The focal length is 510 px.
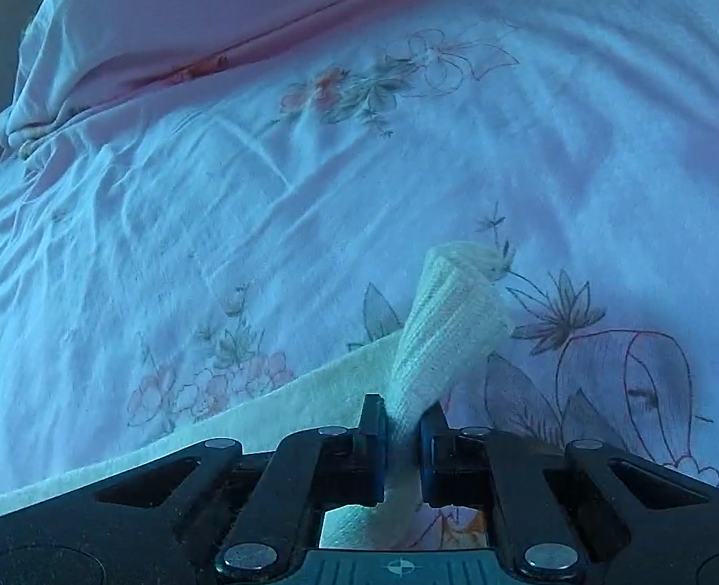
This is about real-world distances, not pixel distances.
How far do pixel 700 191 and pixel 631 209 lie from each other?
3.5cm

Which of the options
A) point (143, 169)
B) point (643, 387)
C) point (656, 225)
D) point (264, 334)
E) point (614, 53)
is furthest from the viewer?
point (143, 169)

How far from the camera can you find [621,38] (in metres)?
0.275

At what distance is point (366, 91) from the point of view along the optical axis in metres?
0.344

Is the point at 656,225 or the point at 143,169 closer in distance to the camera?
the point at 656,225

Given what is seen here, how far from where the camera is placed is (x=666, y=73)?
0.240 meters

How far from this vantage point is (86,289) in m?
0.323

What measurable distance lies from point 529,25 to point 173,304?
1.007 ft

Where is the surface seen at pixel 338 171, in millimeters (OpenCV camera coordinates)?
(-13, -71, 295)

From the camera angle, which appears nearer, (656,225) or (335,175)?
(656,225)

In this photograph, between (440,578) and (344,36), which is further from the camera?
(344,36)

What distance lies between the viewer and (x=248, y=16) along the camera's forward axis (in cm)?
46.3

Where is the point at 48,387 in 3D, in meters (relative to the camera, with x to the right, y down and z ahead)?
(-0.196, 0.059, 0.276)

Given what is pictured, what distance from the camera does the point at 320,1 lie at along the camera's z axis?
45.4cm

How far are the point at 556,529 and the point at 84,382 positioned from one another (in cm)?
27.7

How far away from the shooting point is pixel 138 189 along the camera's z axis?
0.381m

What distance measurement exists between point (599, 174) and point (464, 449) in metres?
0.175

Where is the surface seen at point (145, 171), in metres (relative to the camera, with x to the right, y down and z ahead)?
(-0.181, -0.100, 0.397)

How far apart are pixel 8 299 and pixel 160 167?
184 mm

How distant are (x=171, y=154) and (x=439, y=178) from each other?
248mm

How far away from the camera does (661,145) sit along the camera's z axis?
0.693 feet

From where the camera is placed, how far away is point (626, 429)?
0.144 m

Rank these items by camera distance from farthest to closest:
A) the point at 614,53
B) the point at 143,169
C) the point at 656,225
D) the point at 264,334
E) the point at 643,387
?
the point at 143,169 > the point at 614,53 > the point at 264,334 > the point at 656,225 > the point at 643,387
